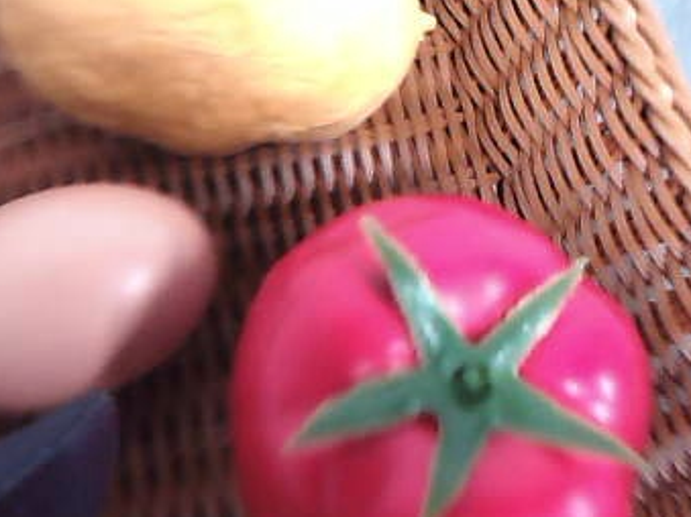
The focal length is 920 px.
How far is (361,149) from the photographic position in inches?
9.74

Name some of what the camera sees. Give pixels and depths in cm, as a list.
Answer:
- tomato (441, 416): 15.2 cm
- pale egg-like fruit (54, 292): 19.1 cm

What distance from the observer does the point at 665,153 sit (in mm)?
194

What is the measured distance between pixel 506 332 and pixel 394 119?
109mm

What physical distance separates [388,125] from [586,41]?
62mm

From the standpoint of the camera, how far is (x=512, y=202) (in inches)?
9.47

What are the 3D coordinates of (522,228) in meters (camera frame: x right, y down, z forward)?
(0.034, -0.006, 0.175)

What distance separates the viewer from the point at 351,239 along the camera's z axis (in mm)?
170

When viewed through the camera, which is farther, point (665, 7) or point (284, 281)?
point (665, 7)

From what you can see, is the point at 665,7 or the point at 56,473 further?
the point at 665,7

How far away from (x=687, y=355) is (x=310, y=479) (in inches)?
3.44

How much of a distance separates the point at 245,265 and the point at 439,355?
9.0cm

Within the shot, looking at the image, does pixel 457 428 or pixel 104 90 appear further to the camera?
pixel 104 90

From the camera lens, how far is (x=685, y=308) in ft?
0.628

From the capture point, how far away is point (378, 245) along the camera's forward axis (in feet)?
0.537

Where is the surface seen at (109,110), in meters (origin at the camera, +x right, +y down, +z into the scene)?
(-0.051, -0.033, 0.209)

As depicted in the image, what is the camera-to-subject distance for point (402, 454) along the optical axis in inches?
5.98

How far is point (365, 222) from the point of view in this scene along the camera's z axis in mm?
169
